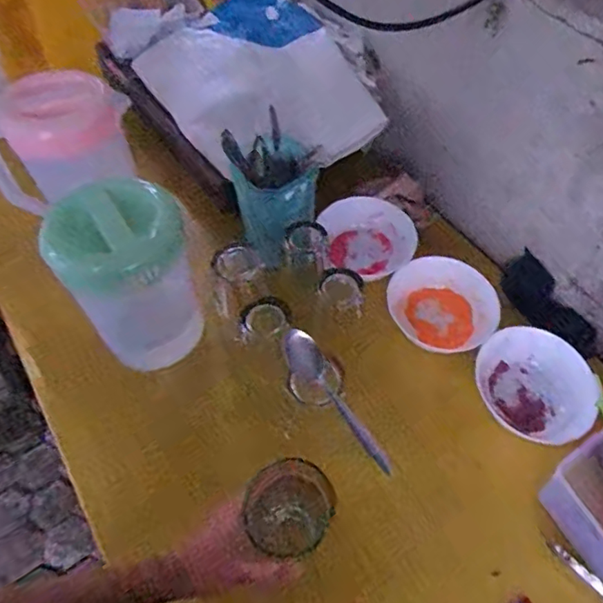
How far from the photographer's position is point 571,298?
674 millimetres

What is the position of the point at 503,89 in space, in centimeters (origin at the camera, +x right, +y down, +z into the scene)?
(24.6, -25.7, 59.5)

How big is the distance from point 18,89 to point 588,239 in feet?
2.265

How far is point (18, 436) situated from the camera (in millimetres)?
1410

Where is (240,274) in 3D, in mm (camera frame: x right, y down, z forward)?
(-70, -34, 644)

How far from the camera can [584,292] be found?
653 millimetres

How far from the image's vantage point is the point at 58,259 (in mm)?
539

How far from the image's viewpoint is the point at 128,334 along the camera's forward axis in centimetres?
63.8

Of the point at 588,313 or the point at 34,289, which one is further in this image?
the point at 34,289

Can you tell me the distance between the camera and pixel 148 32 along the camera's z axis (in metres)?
0.886

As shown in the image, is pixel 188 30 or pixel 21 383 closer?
pixel 188 30

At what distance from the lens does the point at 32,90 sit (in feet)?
2.049

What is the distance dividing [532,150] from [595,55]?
5.89 inches

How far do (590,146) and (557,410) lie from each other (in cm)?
32.0

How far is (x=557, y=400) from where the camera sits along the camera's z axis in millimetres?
640

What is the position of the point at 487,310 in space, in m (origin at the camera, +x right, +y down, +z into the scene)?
(0.247, 0.012, 0.680)

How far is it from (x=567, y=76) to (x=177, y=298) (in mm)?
494

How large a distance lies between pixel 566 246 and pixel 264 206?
387 millimetres

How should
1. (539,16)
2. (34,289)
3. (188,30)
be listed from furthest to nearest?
1. (34,289)
2. (188,30)
3. (539,16)

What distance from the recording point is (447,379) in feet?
2.237

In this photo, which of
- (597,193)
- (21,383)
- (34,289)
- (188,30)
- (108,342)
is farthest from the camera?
(21,383)

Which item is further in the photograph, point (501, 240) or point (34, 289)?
point (34, 289)

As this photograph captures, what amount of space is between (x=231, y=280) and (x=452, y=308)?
30.5cm
